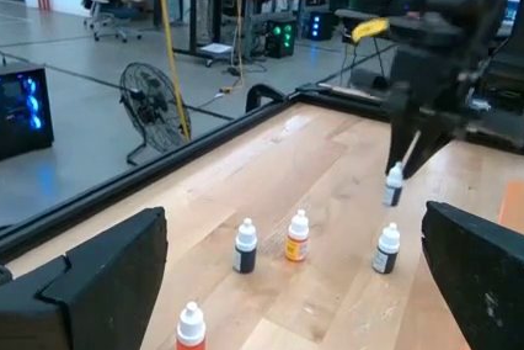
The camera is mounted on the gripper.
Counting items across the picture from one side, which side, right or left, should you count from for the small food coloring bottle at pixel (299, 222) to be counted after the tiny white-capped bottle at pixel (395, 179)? Right
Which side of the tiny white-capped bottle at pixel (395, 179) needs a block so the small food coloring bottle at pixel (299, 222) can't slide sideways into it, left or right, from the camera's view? Left
